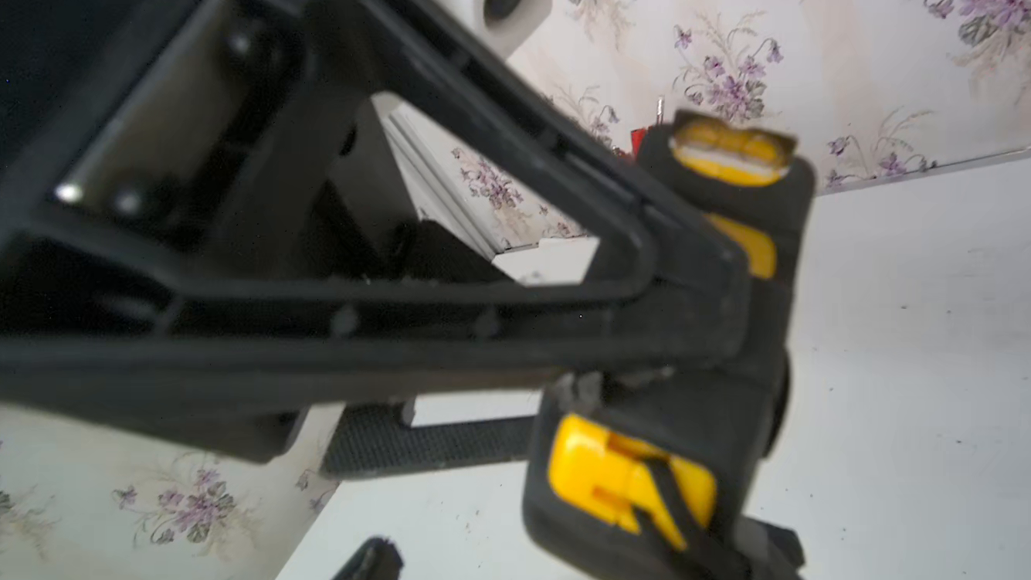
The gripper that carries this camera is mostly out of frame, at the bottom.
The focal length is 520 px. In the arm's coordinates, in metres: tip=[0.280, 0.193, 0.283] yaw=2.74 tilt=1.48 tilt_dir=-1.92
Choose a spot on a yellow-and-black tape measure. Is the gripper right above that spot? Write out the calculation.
Yellow-and-black tape measure: pixel (650, 507)
Going straight down, the gripper lands at: (559, 565)
Error right in the image ≈ 0.027 m
Error up in the image ≈ -0.010 m, ignoring height (the point only appears above the landing spot because of the viewpoint)
Image right, in the arm's axes = (cos(yaw), sin(yaw)) = (cos(2.74), sin(2.74)) = (-0.920, 0.391)
Image up, in the arm's axes = (-sin(yaw), cos(yaw)) = (-0.391, -0.920)
Move = error right × image right + error up × image up = 0.027 × (-0.920, 0.391) + (-0.010) × (-0.391, -0.920) = (-0.021, 0.020) m
New position = tip + move = (0.280, 0.193) + (-0.021, 0.020) = (0.259, 0.213) m
Distance to move = √((-0.021)² + 0.020²) = 0.029 m
Lined up (within 0.02 m)? 0.029 ≥ 0.02, so no
